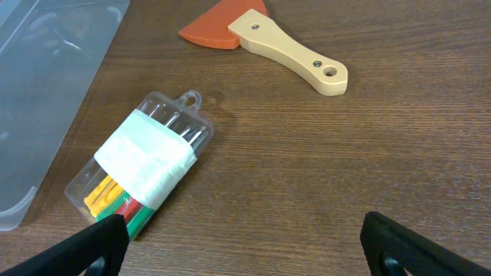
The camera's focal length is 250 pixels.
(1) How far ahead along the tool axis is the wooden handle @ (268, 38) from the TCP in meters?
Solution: 0.175
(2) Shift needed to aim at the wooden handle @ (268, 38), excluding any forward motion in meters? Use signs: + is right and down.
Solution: 0.020, -0.054
